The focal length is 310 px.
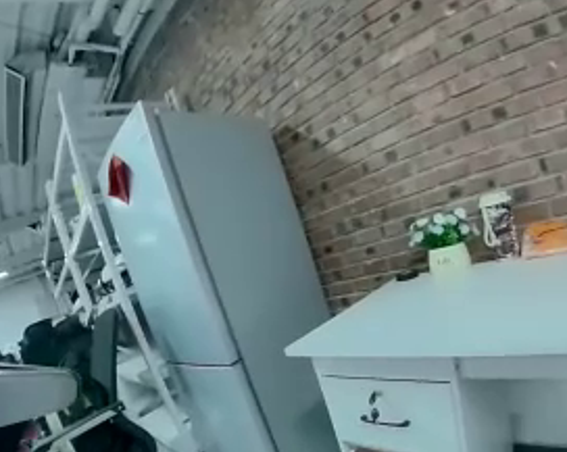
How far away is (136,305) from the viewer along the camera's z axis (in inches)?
49.35

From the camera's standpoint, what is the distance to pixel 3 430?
13.3 cm

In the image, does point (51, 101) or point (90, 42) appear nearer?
point (90, 42)

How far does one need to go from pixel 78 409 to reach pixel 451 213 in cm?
141.1

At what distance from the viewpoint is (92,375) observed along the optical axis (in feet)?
3.52

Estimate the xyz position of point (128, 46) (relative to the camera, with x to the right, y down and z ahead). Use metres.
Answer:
(-0.945, -1.170, 1.851)

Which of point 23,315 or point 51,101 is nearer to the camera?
point 51,101

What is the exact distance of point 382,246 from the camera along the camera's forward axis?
3.679ft

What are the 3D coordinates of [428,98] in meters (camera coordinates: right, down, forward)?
(0.437, -0.404, 0.943)

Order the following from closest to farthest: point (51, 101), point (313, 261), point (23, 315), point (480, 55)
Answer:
1. point (480, 55)
2. point (313, 261)
3. point (51, 101)
4. point (23, 315)

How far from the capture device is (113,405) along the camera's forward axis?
874 mm

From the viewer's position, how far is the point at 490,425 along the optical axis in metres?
0.56

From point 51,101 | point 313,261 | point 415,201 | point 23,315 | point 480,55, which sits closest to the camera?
point 480,55

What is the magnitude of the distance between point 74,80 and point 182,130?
1.59m

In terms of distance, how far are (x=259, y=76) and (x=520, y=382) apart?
1470mm

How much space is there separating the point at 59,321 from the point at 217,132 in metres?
2.23

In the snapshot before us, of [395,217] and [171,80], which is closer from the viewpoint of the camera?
[395,217]

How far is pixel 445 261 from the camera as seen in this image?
2.884ft

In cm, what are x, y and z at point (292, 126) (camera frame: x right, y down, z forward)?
(3.8, -40.5, 130.3)

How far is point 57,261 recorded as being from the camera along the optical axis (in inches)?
124.92

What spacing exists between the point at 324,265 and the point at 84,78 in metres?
2.02

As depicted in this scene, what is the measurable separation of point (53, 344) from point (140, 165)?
2.10 metres

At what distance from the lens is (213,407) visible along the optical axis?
3.198 ft
